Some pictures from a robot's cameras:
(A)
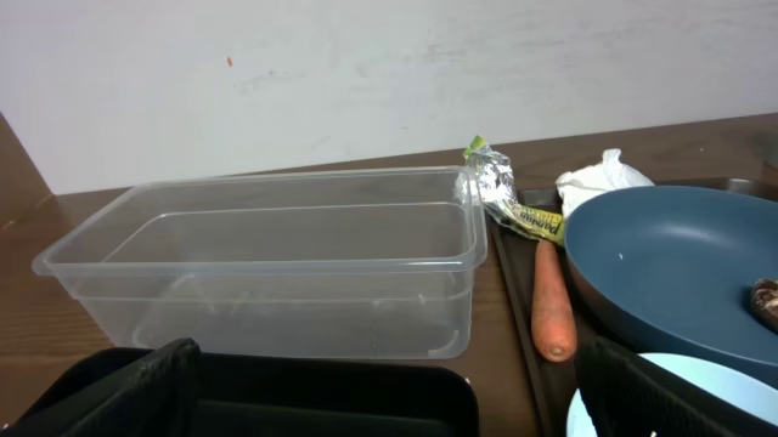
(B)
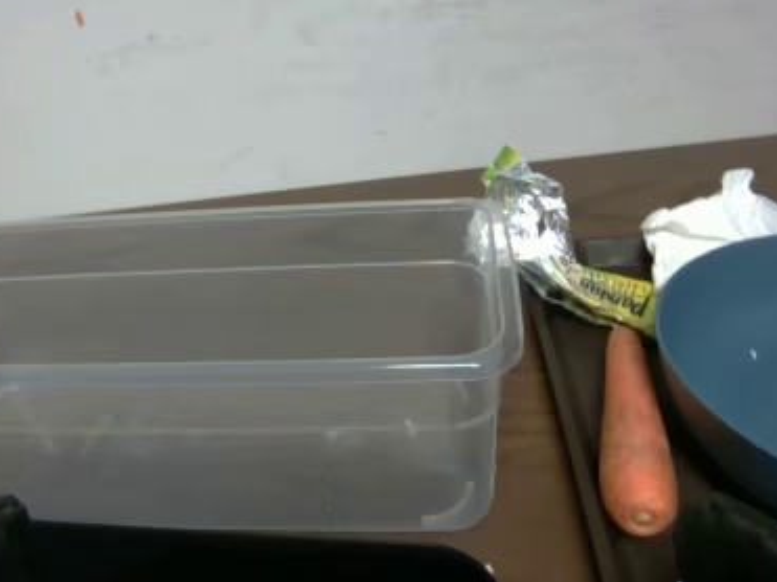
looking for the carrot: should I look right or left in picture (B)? right
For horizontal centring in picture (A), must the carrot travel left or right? left
